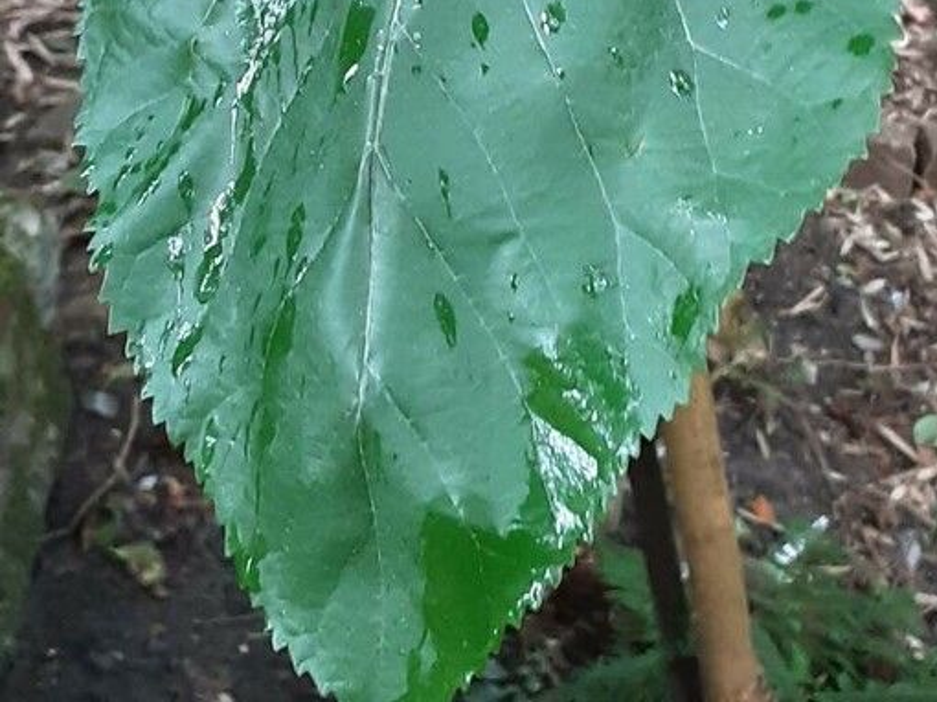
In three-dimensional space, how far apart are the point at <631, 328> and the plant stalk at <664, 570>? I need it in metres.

About 0.415 metres.

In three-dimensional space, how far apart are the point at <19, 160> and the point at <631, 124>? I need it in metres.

About 1.514 metres.

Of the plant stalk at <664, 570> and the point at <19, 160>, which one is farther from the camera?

Looks like the point at <19, 160>.

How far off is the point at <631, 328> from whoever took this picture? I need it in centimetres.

The point at <631, 328> sits about 90.4 centimetres away.

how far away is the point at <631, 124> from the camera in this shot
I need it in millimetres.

It's roughly 923 millimetres from the lens.

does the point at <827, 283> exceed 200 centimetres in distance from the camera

yes

